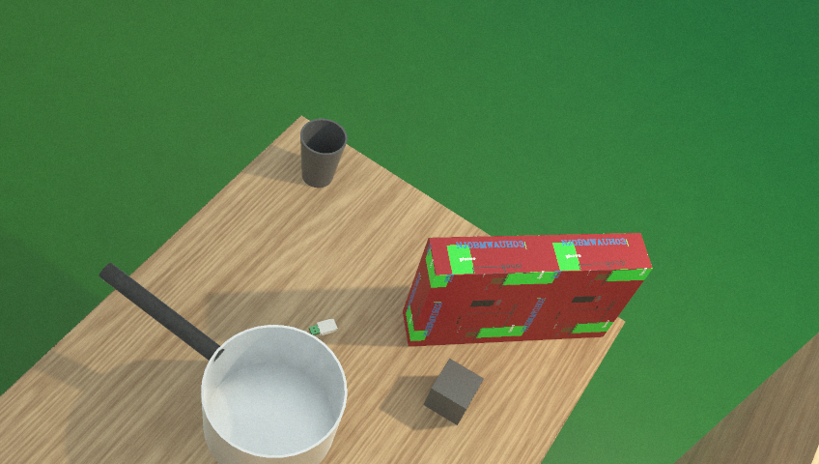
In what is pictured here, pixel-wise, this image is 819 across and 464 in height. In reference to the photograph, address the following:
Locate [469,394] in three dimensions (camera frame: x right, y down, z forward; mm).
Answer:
(77, 206, 1199)

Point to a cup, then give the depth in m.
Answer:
[321,141], 1.394 m

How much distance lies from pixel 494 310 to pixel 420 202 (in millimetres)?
261

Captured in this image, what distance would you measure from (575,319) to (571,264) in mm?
136

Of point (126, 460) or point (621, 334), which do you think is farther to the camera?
point (621, 334)

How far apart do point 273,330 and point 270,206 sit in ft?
0.87

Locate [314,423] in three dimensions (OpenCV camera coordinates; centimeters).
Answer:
(-12.0, 24.1, 118.9)

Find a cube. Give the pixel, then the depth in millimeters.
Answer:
(453,391), 1197 millimeters

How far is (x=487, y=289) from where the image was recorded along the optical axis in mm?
1180

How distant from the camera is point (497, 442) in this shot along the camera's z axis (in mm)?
1225

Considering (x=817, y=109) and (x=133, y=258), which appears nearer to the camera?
(x=133, y=258)

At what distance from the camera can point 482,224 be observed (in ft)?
7.20

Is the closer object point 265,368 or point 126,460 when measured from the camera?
point 126,460

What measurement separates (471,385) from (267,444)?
26.7 centimetres

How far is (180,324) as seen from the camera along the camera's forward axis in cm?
112.2

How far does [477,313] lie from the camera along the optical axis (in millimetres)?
1230

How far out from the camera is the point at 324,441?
3.569ft

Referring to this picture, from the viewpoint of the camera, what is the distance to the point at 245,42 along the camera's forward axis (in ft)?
7.83

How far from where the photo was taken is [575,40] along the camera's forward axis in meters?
2.62
